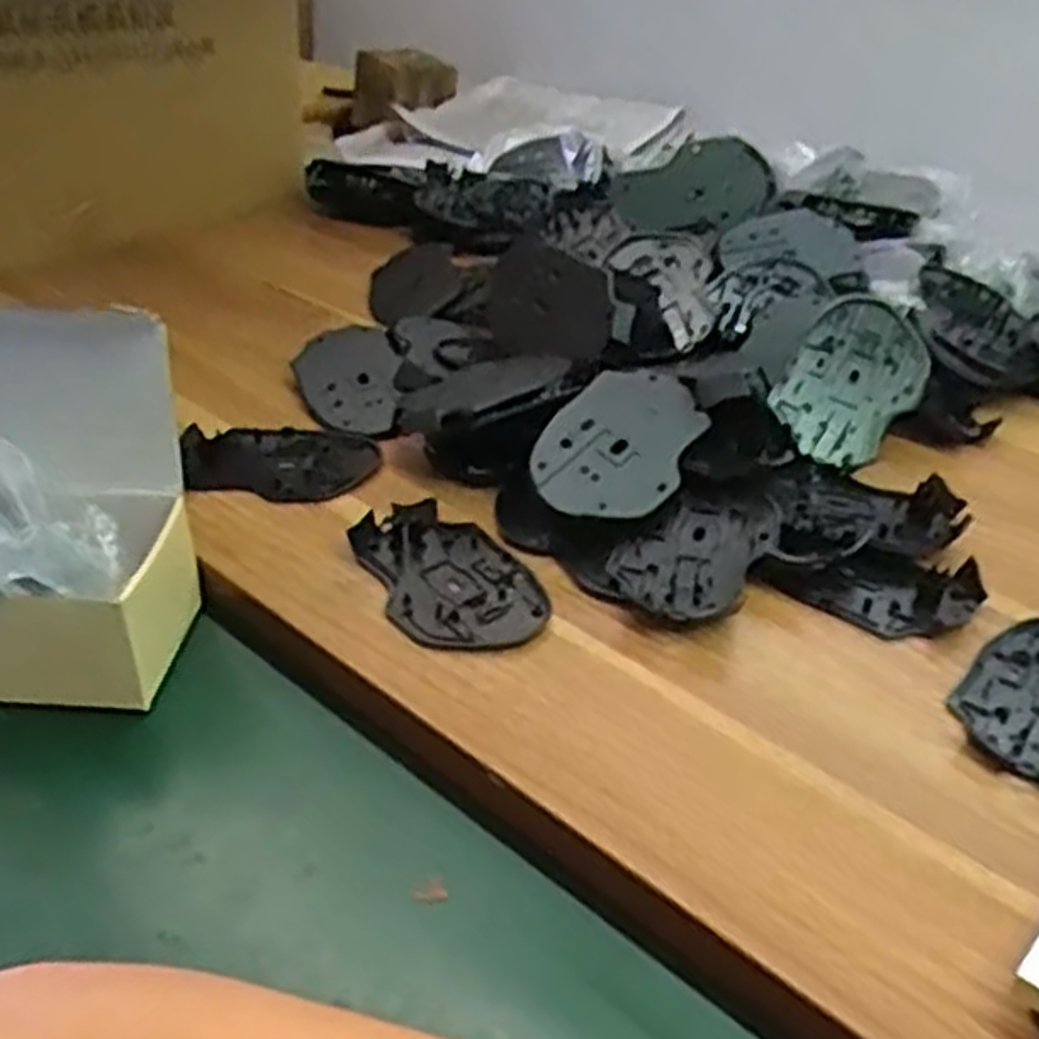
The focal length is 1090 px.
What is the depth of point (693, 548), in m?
0.54
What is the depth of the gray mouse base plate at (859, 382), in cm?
63.8
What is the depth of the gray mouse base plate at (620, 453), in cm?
58.0
